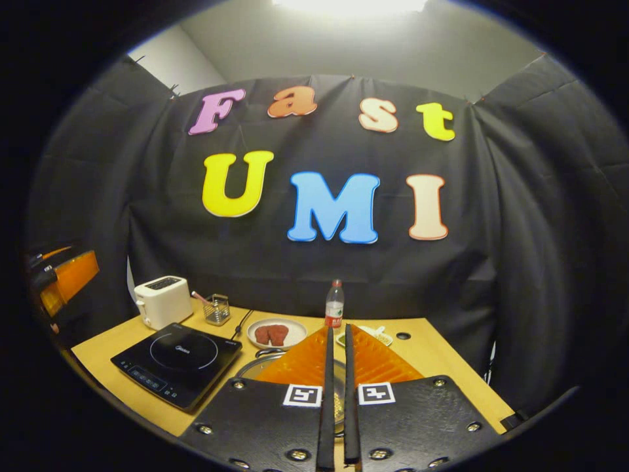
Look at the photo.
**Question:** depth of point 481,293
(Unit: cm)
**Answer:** approximately 62.7 cm

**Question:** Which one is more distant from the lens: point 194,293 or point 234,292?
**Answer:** point 234,292

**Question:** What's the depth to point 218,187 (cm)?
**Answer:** approximately 83.7 cm

